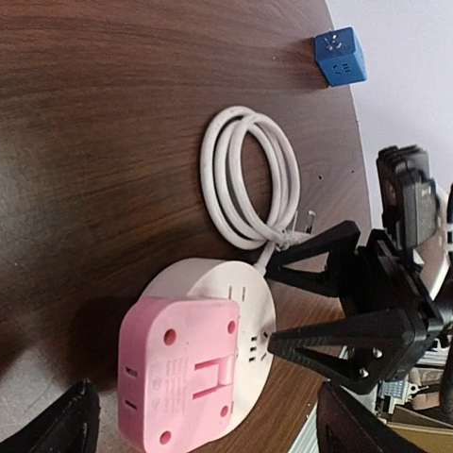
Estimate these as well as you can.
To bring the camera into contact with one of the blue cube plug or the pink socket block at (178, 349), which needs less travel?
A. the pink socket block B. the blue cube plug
A
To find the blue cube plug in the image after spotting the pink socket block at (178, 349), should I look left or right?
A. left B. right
B
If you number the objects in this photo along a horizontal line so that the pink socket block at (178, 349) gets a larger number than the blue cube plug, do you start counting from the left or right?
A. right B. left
A
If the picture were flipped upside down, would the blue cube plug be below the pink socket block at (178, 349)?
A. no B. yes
B
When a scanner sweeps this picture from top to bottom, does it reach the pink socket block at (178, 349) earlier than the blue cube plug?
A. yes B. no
B
